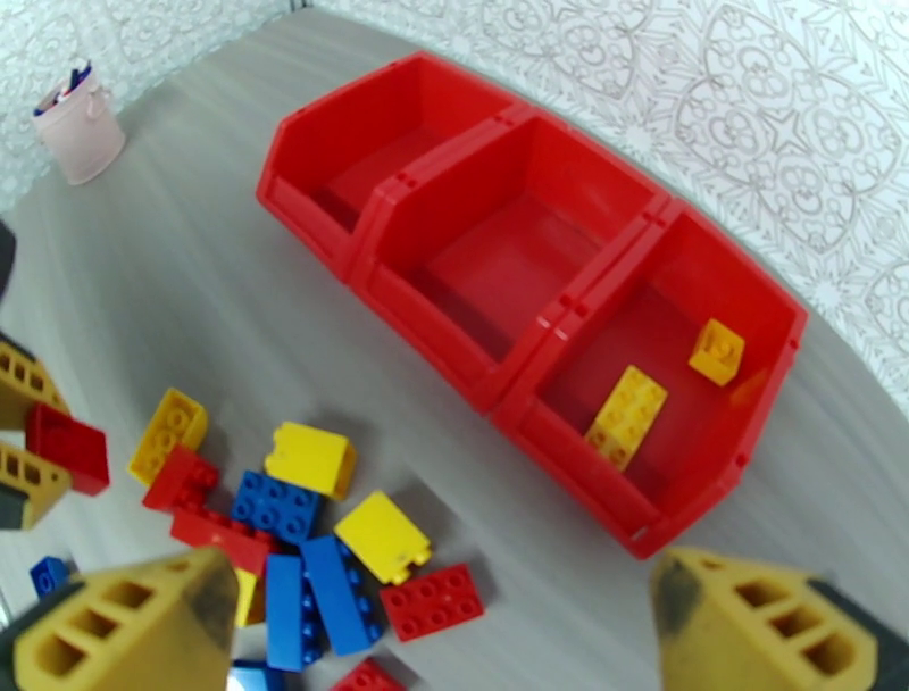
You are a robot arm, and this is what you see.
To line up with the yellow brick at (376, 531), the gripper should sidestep left.
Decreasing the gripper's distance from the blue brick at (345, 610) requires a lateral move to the left.
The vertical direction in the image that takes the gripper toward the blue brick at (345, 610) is down.
